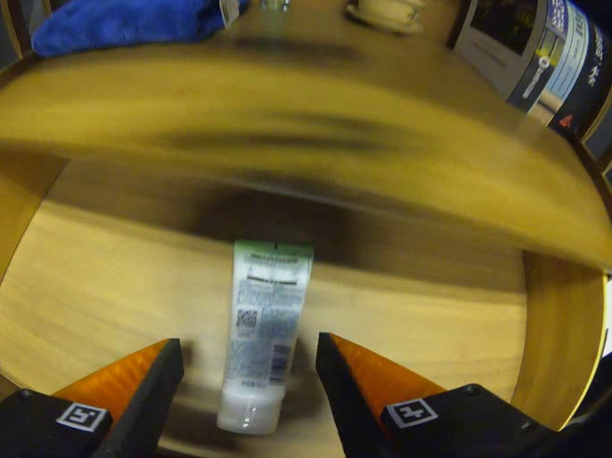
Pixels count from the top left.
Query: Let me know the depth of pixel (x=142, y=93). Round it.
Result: 5 in.
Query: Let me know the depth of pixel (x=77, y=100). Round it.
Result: 5 in.
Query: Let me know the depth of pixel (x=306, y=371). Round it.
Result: 7 in.
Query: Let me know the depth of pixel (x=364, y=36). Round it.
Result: 9 in.
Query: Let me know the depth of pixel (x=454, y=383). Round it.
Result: 7 in.
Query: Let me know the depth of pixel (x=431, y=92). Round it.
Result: 7 in.
